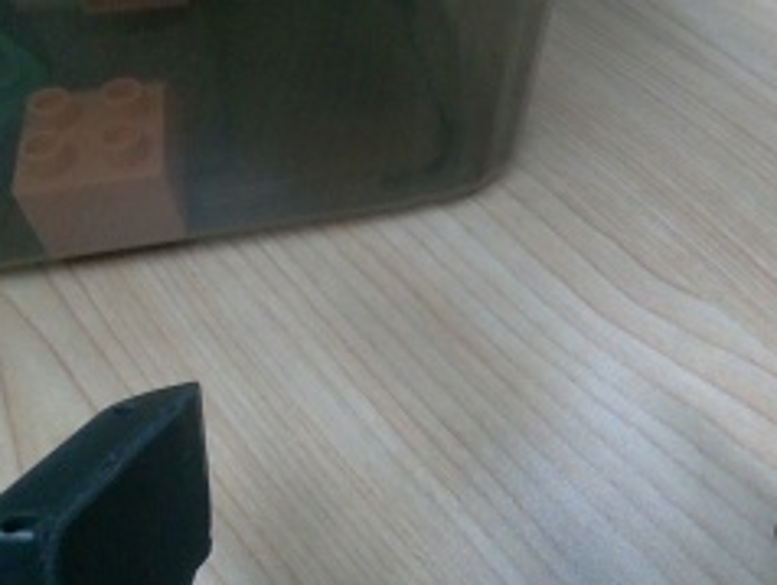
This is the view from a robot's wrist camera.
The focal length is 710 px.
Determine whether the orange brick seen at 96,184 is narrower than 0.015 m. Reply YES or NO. NO
